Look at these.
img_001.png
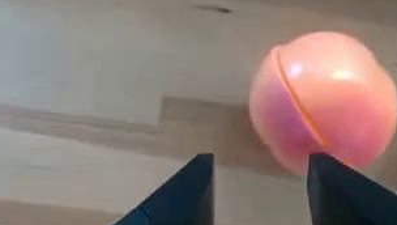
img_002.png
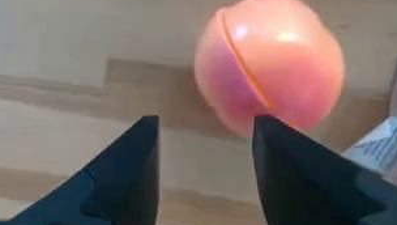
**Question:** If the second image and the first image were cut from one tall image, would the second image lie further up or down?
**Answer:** down

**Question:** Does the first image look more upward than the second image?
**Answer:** yes

